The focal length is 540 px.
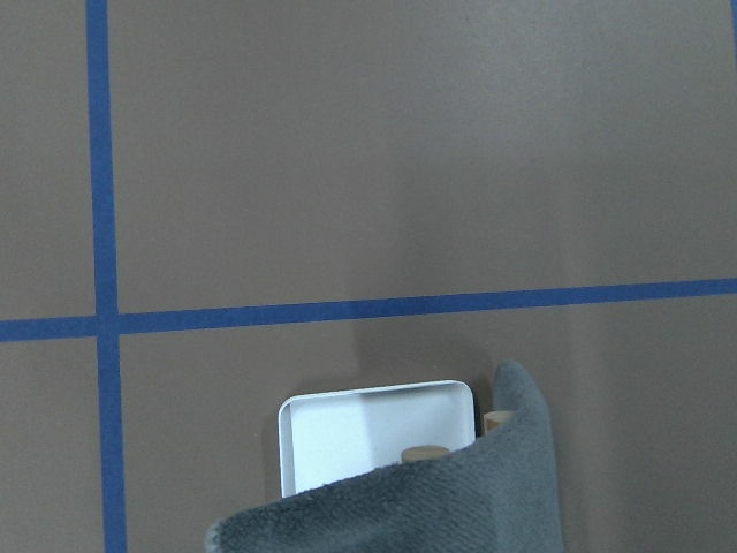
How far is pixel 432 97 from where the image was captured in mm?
305

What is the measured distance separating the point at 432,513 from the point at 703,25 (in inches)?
14.40

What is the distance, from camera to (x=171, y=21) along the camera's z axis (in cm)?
27.4

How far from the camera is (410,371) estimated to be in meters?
0.294

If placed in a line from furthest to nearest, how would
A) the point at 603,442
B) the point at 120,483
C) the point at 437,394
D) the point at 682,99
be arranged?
the point at 682,99 > the point at 603,442 > the point at 437,394 > the point at 120,483

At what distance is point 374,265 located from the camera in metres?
0.292

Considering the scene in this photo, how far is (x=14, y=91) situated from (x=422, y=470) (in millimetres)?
256

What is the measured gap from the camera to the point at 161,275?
10.51 inches

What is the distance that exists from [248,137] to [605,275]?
8.79 inches

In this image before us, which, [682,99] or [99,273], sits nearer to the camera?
[99,273]

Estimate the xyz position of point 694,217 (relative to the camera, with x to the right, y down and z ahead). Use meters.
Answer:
(0.209, -0.040, 0.343)

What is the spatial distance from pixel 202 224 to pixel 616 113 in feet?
0.846

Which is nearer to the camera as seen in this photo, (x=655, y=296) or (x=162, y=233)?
(x=162, y=233)

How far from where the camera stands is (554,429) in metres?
0.312

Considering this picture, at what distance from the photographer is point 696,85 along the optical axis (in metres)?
0.349

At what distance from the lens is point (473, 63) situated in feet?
1.025

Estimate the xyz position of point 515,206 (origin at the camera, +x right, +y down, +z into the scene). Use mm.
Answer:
(86, -43, 314)

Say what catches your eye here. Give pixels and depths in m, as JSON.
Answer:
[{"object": "tray", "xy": [369, 433], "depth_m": 0.284}, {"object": "cloth", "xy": [437, 507], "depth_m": 0.166}]
